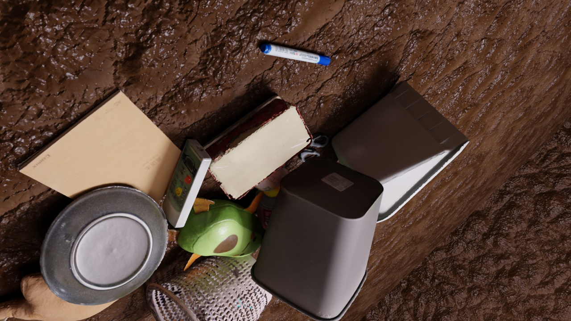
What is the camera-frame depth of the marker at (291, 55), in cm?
62.9
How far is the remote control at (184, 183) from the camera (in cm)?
62.5
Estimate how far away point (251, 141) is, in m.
0.61
